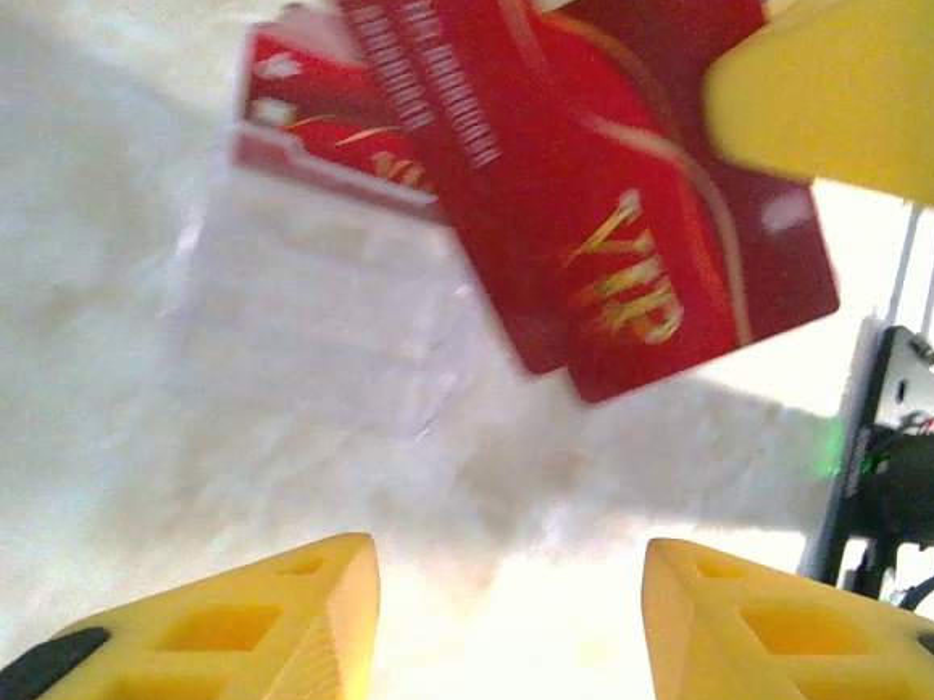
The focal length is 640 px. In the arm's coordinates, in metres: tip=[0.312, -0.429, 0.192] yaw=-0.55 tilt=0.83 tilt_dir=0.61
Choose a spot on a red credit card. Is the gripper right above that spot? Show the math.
Red credit card: pixel (597, 236)
Where the gripper would land: (328, 541)
Gap right in the picture ≈ 0.016 m
Gap up in the picture ≈ 0.056 m
Picture right, in the arm's axes = (cos(yaw), sin(yaw)) = (cos(-0.55), sin(-0.55)) = (0.853, -0.523)
Picture up, in the arm's axes = (-sin(yaw), cos(yaw)) = (0.523, 0.853)
Move = gap right × picture right + gap up × picture up = 0.016 × (0.853, -0.523) + 0.056 × (0.523, 0.853) = (0.043, 0.039) m
Target = tip + move = (0.312, -0.429) + (0.043, 0.039) = (0.355, -0.390) m
Distance to move = √(0.043² + 0.039²) = 0.058 m
Lined up (within 0.02 m)? 0.058 ≥ 0.02, so no
